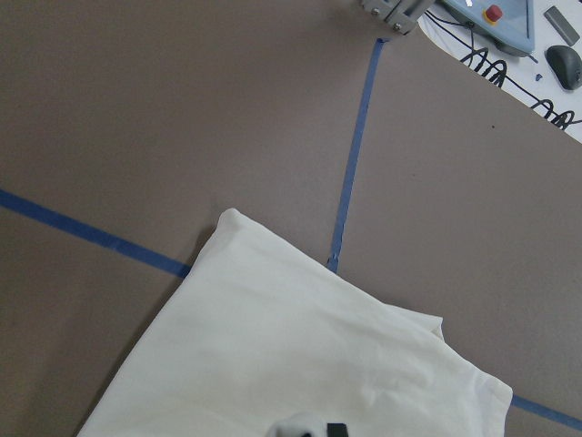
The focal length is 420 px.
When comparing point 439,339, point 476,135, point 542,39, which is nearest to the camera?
point 439,339

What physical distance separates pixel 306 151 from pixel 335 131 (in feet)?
0.15

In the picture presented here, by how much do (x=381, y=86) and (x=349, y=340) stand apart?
0.29m

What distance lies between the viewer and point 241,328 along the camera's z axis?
12.06 inches

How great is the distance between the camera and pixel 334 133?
16.51 inches

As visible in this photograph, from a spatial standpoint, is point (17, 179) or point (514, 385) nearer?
point (17, 179)

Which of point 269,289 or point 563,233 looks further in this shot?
point 563,233

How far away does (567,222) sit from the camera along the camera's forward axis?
54.2 cm

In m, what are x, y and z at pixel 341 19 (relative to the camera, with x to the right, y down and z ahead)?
(0.057, -0.231, 0.485)

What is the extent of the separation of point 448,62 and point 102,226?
0.47m

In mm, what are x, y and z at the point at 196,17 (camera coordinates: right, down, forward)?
(-89, -190, 396)

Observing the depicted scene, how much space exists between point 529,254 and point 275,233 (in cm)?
31.9

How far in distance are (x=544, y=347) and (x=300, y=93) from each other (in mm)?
365

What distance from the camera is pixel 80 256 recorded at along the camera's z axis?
0.920ft

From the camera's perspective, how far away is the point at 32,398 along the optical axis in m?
0.24

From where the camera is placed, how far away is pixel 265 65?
0.41 meters

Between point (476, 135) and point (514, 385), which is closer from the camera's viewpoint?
point (514, 385)

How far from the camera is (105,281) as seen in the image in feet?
0.92

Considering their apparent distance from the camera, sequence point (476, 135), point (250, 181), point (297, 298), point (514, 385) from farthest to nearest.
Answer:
1. point (476, 135)
2. point (514, 385)
3. point (250, 181)
4. point (297, 298)

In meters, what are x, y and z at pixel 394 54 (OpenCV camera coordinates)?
(0.123, -0.199, 0.506)

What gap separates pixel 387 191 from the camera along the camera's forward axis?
1.390 feet

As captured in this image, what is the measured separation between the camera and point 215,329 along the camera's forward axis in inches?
11.70

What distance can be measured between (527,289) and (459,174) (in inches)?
5.74
